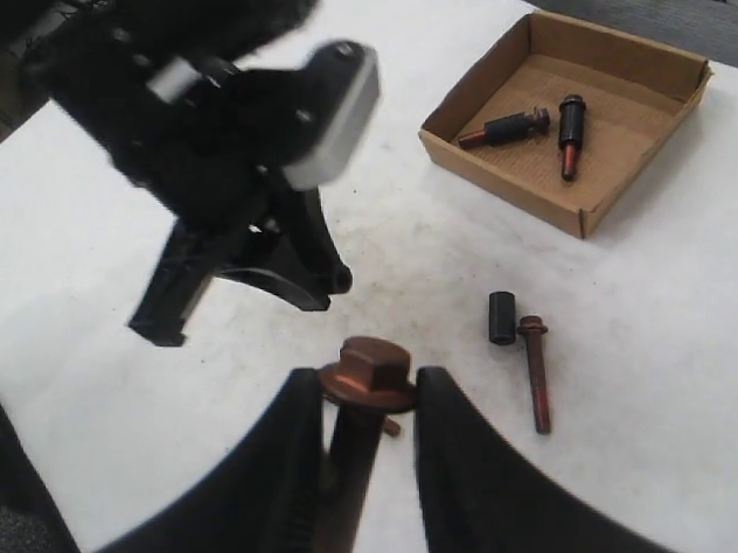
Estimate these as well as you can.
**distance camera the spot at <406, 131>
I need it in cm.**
52.1

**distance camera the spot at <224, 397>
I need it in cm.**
45.8

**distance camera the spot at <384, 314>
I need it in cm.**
44.5

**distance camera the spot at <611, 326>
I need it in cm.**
38.6

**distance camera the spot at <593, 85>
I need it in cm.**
47.5

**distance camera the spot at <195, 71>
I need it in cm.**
24.1

